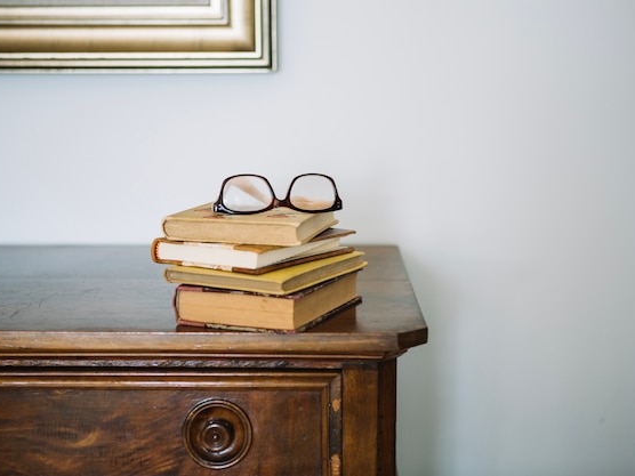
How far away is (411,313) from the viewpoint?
36.0 inches

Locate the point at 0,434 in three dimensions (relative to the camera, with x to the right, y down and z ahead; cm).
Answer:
(-38, 24, 89)

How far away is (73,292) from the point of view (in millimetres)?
1041

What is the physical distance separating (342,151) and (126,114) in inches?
16.5

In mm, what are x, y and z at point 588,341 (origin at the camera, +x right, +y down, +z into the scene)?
(533, 204, 1448)

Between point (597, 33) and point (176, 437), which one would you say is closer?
point (176, 437)

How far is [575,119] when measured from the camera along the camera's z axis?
138cm

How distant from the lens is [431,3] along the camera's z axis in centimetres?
136

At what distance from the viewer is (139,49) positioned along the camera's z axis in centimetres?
136

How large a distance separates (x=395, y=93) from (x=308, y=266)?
0.62m

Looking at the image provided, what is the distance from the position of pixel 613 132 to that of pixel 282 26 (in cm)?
65

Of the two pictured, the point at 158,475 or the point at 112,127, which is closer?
the point at 158,475

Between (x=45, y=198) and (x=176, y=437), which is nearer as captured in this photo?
(x=176, y=437)

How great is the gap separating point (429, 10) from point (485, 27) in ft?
0.35

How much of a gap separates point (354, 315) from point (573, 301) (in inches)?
27.4

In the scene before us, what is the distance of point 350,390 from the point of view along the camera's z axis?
0.86 metres

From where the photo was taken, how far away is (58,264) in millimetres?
1251

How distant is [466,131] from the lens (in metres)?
1.39

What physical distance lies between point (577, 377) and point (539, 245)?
277mm

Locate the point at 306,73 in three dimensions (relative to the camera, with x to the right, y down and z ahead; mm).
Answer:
(-20, -308, 1385)

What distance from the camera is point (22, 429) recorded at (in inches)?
34.9
